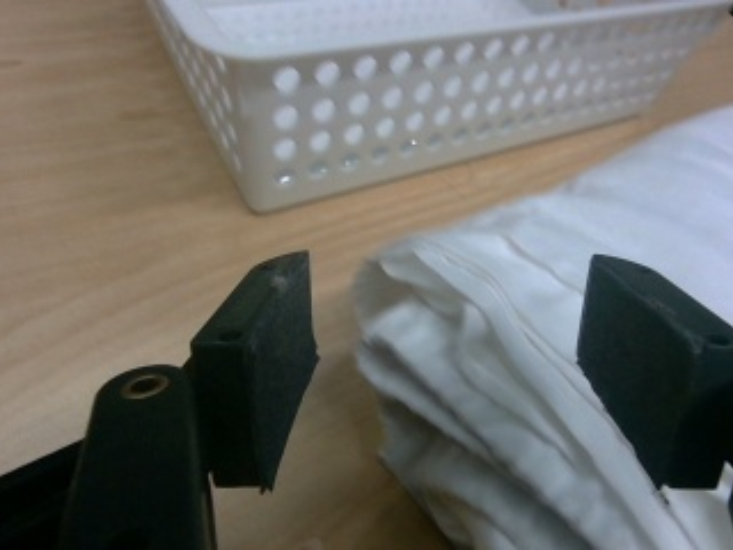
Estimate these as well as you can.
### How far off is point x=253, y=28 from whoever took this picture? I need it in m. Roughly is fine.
0.31 meters

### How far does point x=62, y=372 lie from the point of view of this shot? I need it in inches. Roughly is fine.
7 inches

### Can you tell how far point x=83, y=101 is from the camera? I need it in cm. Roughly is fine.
25 centimeters

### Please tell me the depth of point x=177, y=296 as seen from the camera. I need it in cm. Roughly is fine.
20 centimeters

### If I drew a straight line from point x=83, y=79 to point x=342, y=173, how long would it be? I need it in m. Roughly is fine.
0.15 meters

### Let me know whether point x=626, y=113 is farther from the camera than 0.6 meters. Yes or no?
No

